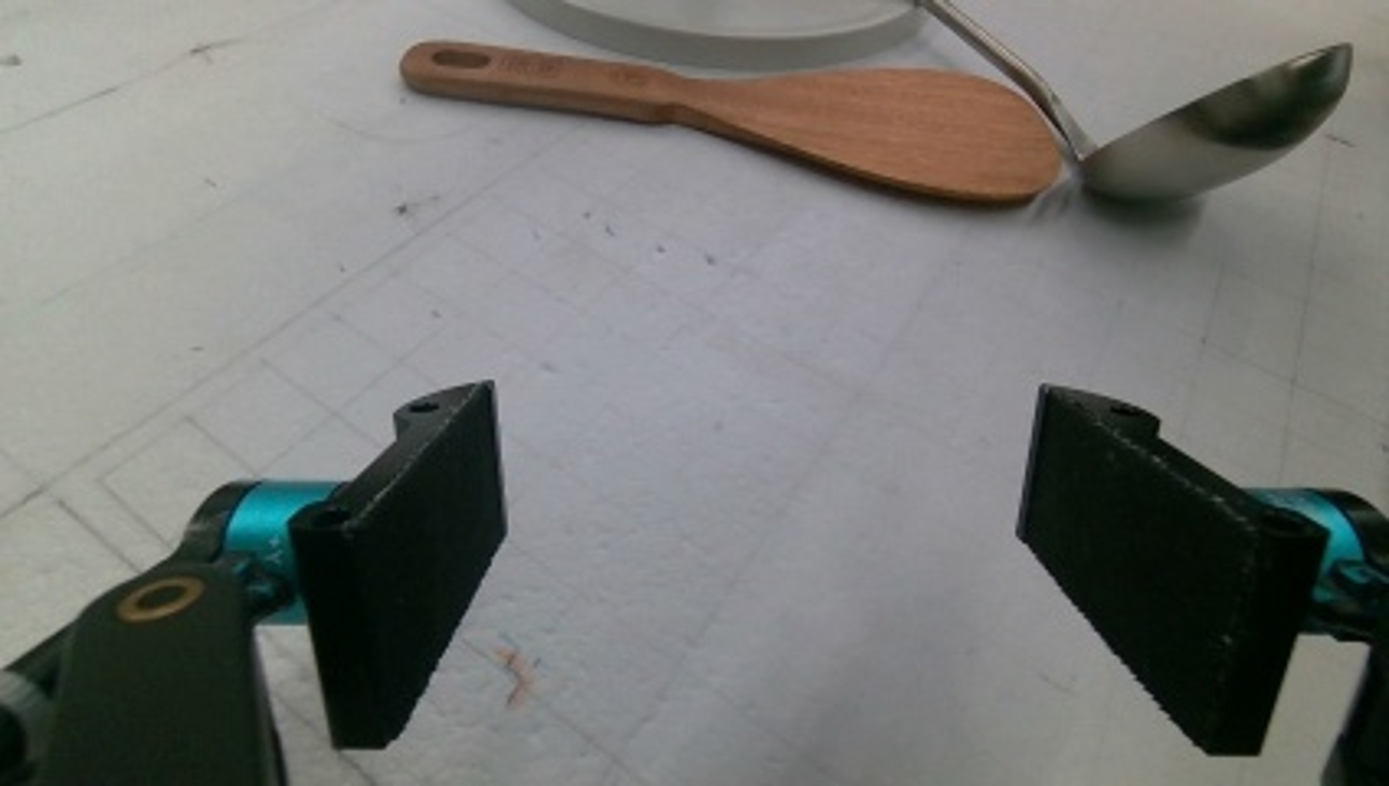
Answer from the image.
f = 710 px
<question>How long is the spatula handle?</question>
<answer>~3.6 in</answer>
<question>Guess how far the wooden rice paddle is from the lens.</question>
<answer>~9.4 in</answer>
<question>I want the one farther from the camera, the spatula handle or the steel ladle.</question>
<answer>The spatula handle</answer>
